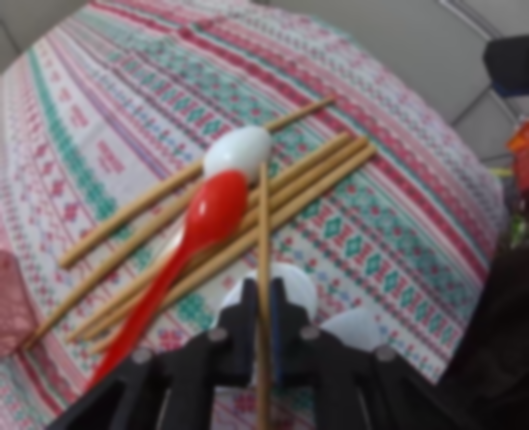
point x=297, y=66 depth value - 19.7 centimetres
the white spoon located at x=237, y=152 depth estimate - 14.3 centimetres
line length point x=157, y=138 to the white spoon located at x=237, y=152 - 6.7 centimetres
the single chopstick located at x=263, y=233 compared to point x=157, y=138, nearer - the single chopstick located at x=263, y=233
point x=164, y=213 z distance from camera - 14.1 centimetres
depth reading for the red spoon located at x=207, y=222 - 12.5 centimetres
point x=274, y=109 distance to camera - 17.6 centimetres
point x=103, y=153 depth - 15.4 centimetres
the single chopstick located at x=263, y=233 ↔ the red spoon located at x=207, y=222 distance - 3.1 centimetres
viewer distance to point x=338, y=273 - 14.2 centimetres
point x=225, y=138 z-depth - 14.8 centimetres
